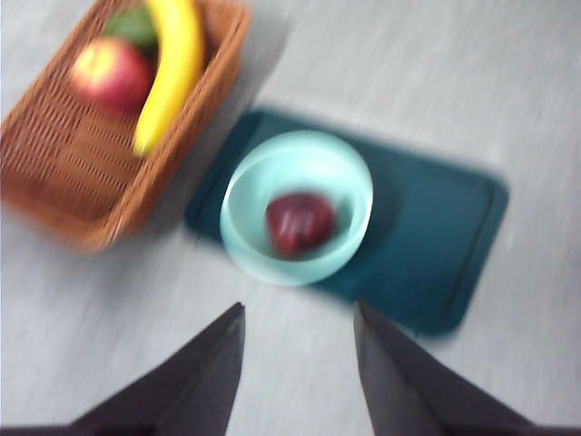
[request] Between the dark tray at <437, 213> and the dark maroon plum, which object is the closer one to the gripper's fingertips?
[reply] the dark maroon plum
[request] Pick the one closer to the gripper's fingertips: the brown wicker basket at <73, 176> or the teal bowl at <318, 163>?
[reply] the teal bowl
